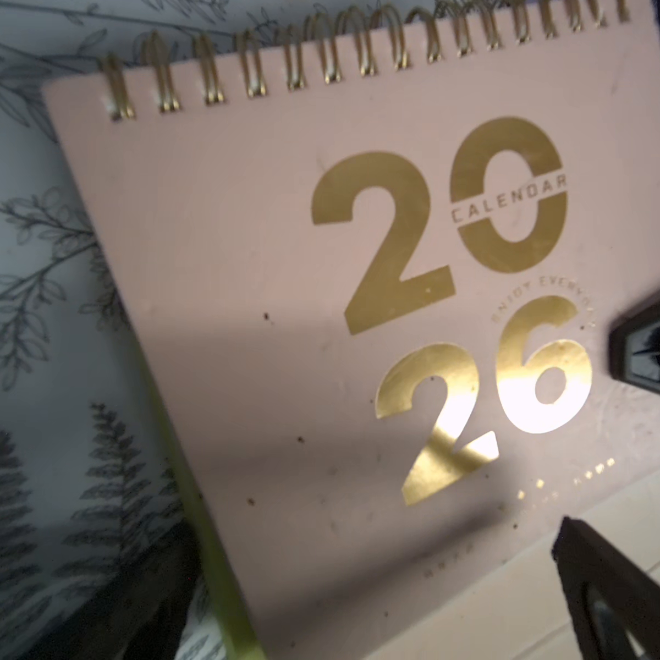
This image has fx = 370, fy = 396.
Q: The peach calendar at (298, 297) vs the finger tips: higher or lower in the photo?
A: higher
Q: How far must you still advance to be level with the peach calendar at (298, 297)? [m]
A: 0.010 meters
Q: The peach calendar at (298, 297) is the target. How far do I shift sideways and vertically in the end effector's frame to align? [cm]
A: 1.6 centimeters left, 5.8 centimeters up
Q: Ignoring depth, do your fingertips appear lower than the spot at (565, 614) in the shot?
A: no
